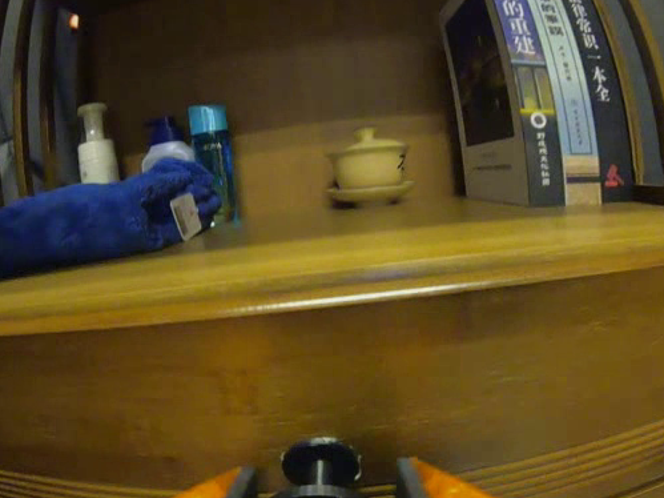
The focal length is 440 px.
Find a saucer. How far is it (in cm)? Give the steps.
Location: (355, 196)
Opposite edges: (332, 197), (409, 190)
Apparent size = sqrt((409 - 332)^2 + (197 - 190)^2) = 77 px
Real size ≈ 7.4 cm
Depth = focal length * real size / apparent size = 440 * 7.4 / 77 = 42.3 cm
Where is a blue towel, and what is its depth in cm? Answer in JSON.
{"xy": [83, 223], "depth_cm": 25.6}
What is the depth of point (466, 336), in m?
0.147
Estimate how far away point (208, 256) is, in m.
0.220
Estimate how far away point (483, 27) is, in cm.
27.6
